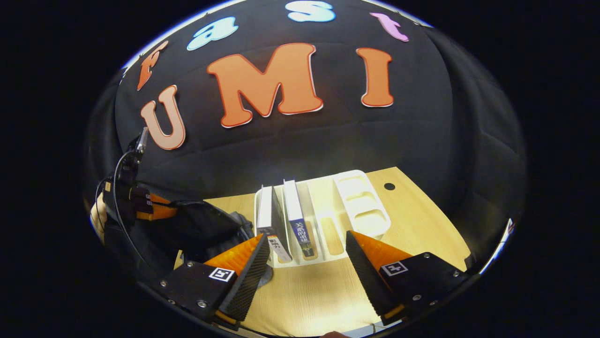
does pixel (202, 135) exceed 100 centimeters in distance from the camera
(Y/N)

N

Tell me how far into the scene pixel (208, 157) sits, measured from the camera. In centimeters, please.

Estimated at 55.9 centimeters.

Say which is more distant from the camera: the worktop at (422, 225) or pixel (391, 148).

That would be pixel (391, 148).

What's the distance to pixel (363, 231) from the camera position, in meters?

That's 0.334 meters.

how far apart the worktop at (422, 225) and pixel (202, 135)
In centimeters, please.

approx 93.0 centimeters

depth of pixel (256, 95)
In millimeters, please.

The depth is 414 millimeters.

